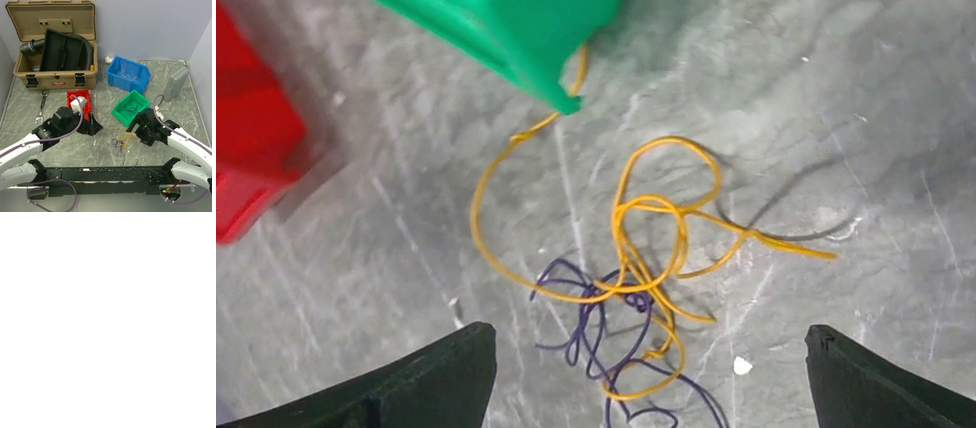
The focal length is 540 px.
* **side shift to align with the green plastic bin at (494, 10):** 3.4 centimetres to the left.
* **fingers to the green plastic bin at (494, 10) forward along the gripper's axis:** 3.9 centimetres.
